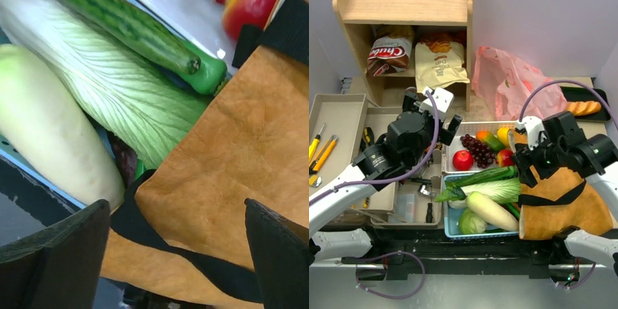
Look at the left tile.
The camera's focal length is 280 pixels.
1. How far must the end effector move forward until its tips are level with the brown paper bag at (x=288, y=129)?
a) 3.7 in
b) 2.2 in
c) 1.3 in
b)
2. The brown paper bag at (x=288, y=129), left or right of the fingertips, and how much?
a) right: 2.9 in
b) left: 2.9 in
a)
